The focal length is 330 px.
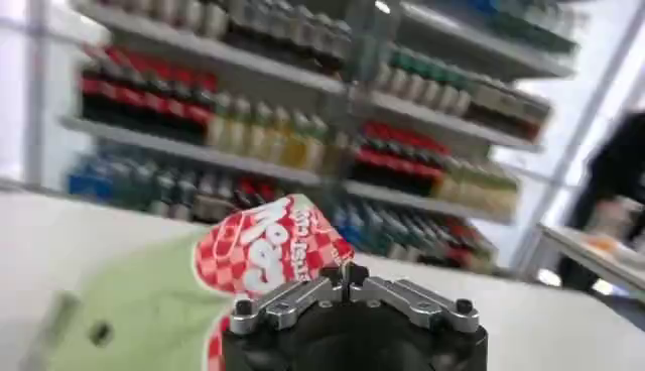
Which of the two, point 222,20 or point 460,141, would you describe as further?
point 460,141

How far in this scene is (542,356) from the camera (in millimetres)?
503

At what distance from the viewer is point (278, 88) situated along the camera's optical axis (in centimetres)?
146.9

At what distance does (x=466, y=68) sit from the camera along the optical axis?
162.8 centimetres

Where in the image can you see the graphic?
[269,250]

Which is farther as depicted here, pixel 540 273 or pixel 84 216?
pixel 540 273

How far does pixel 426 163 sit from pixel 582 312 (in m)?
0.831

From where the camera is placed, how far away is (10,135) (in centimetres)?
159.7

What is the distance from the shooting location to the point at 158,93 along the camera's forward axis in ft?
3.686

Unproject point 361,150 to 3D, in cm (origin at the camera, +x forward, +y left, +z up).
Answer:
(133.8, -15.2, 15.8)

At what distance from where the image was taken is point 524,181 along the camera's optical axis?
92.38 inches

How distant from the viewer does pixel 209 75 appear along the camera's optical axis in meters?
1.310

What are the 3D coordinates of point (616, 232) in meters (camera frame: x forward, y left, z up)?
(1.311, -1.164, -0.168)

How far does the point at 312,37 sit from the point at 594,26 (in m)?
1.890

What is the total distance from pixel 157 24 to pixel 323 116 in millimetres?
717

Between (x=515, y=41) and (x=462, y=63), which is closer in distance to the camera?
(x=515, y=41)

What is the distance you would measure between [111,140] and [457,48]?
5.042 ft

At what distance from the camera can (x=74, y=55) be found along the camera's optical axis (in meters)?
1.444
